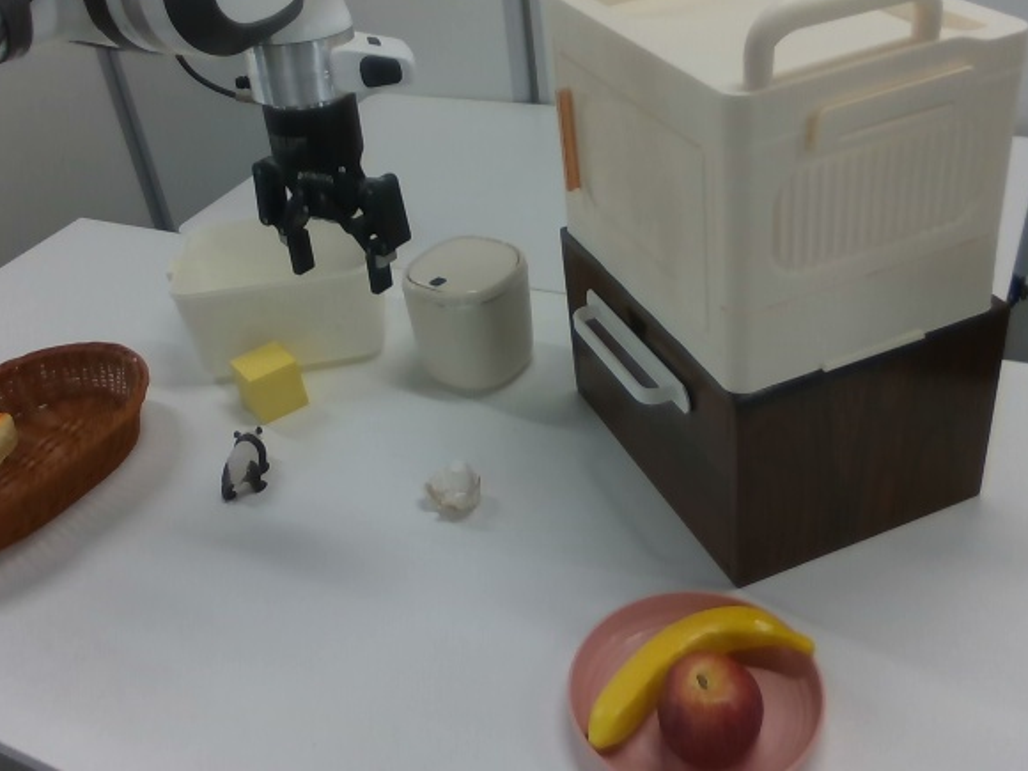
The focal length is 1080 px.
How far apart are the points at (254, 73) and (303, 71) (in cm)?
4.2
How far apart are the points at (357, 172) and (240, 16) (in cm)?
17.9
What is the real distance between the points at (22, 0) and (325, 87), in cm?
21.4
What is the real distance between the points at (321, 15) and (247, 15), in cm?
8.5
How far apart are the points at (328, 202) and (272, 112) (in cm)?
8.3
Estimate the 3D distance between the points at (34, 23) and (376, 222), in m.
0.282
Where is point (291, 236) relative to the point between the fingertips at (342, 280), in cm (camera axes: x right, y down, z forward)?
-4.5, -3.9, 0.2
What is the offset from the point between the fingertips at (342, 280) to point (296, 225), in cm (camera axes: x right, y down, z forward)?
-4.1, -4.8, 0.3
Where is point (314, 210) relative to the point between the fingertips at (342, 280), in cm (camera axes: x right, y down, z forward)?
-1.8, -5.7, -3.9
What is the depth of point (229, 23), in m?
0.719
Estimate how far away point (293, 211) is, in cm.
90.9
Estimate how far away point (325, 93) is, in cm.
81.9
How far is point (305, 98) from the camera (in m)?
0.816
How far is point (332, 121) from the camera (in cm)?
83.8
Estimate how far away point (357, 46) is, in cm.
81.5
